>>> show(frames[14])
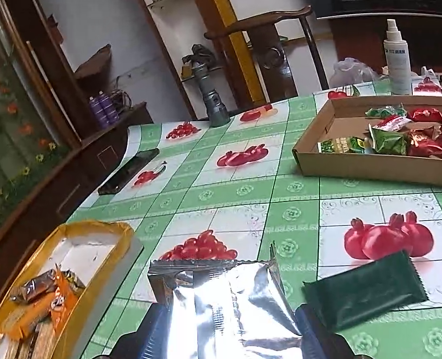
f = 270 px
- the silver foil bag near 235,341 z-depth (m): 0.09
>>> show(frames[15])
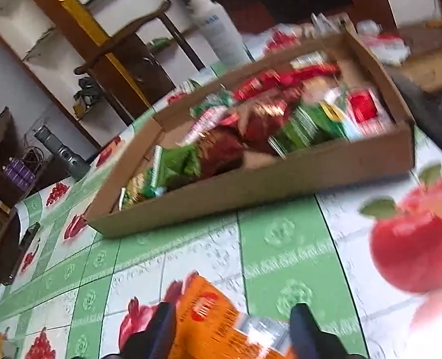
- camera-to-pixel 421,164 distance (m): 0.14
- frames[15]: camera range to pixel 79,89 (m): 1.39
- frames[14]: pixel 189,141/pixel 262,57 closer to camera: pixel 189,141
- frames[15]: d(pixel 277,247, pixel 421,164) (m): 0.11
